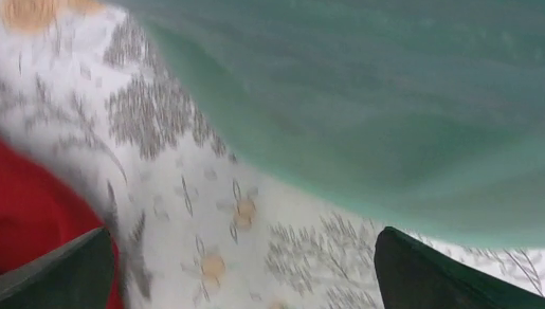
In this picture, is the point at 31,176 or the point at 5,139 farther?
the point at 5,139

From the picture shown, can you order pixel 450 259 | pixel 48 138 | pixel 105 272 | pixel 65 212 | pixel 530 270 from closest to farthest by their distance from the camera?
pixel 450 259 < pixel 105 272 < pixel 65 212 < pixel 530 270 < pixel 48 138

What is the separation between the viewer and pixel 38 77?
273 mm

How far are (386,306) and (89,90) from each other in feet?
0.69

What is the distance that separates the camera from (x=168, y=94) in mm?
265

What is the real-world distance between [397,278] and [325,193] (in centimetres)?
12.1

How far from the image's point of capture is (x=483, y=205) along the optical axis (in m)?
0.23

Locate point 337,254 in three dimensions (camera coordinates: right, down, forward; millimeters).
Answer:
(34, 53, 244)

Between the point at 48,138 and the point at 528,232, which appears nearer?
the point at 528,232

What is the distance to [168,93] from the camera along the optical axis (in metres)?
0.27

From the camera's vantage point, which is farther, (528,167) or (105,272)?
(528,167)

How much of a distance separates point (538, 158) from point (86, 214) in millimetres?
220

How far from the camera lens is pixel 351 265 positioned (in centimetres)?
24.2

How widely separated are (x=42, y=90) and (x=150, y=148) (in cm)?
7.8

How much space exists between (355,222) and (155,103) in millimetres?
132

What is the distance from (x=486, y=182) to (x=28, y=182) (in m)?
0.22

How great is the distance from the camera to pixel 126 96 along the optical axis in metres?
0.27

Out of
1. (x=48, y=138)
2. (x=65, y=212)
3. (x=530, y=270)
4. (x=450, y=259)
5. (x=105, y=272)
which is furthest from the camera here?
(x=48, y=138)

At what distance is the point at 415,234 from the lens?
0.24 metres

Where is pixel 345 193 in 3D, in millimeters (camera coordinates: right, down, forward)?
(38, 21, 243)

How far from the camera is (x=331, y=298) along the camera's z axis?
24.0cm

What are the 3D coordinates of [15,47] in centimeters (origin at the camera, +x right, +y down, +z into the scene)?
(-16.0, -6.7, 27.7)

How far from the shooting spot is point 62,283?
10.4cm
